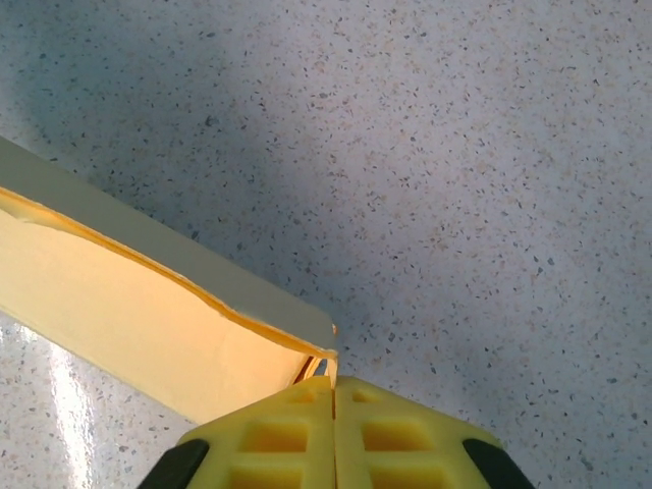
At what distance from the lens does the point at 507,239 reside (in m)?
0.24

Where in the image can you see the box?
(132,326)

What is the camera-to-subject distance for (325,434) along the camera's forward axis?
0.07 m

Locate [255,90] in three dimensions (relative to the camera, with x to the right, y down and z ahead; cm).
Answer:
(-4.6, -10.0, 25.1)

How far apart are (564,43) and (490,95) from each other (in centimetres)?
7.3

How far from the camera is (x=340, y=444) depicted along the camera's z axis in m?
0.06

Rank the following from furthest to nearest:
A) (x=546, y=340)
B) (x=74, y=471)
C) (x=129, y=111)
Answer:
(x=129, y=111), (x=546, y=340), (x=74, y=471)

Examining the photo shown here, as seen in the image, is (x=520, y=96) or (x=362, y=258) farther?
(x=520, y=96)

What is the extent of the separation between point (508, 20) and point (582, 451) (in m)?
0.28

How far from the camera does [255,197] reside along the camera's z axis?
0.23 meters

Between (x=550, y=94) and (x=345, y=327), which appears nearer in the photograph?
(x=345, y=327)

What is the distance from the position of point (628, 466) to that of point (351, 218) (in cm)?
19.7

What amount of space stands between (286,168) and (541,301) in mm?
167

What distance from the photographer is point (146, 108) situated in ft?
0.80

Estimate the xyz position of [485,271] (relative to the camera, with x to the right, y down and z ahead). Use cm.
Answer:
(9.1, 1.3, 23.0)

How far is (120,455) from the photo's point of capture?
196 millimetres

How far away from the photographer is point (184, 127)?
24.2cm

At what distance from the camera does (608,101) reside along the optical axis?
0.865ft
